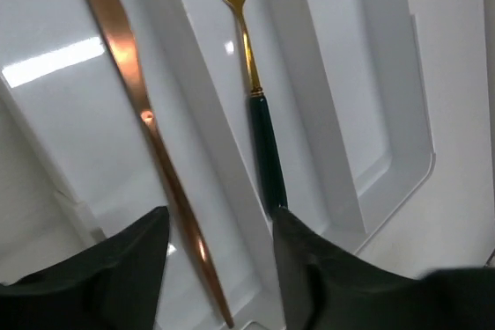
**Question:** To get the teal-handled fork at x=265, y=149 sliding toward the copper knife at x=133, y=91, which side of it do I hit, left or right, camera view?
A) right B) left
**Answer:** A

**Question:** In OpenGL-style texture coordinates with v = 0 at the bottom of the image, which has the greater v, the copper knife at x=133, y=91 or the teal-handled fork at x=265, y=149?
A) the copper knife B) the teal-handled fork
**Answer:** A

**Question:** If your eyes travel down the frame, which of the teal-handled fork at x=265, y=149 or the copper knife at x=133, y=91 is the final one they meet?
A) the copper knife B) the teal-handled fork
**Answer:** B

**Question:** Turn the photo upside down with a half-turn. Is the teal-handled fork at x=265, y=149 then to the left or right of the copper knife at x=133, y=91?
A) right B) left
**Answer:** B

